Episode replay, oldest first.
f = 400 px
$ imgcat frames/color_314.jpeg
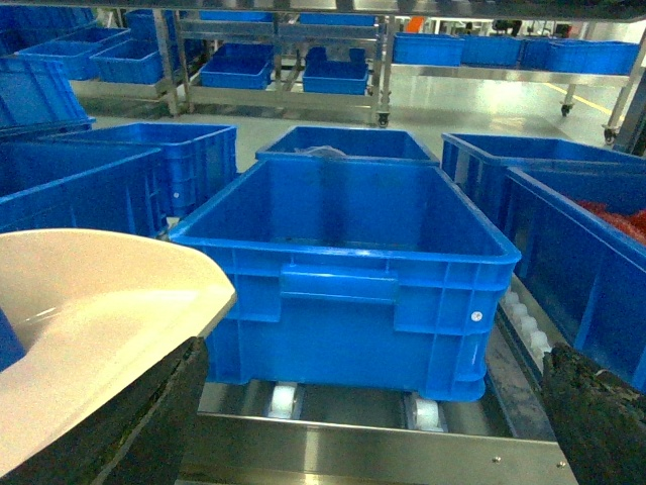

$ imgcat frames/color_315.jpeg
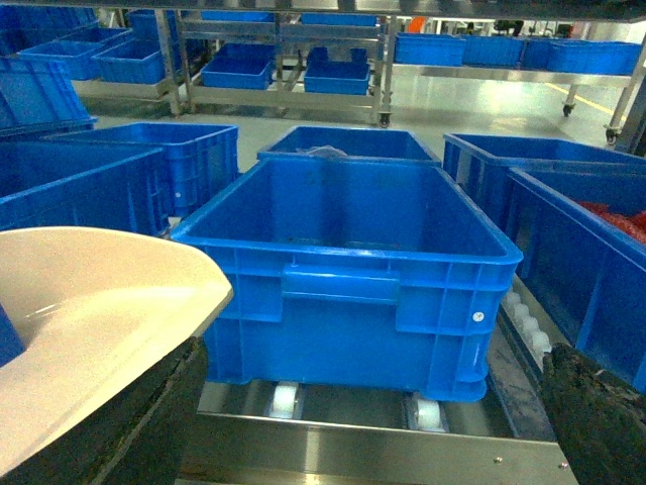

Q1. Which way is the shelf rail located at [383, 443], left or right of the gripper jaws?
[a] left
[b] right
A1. [b] right

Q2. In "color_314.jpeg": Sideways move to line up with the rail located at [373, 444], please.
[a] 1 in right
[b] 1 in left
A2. [a] 1 in right

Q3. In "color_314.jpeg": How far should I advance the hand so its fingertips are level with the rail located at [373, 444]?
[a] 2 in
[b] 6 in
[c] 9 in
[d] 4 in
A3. [b] 6 in

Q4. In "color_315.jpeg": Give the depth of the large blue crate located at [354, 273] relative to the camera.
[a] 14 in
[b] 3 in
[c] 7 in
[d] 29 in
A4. [a] 14 in

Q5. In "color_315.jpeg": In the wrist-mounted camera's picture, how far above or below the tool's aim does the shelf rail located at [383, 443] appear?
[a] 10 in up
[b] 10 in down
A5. [b] 10 in down

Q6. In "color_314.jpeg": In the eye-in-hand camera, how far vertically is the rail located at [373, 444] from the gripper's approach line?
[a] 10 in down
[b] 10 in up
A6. [a] 10 in down

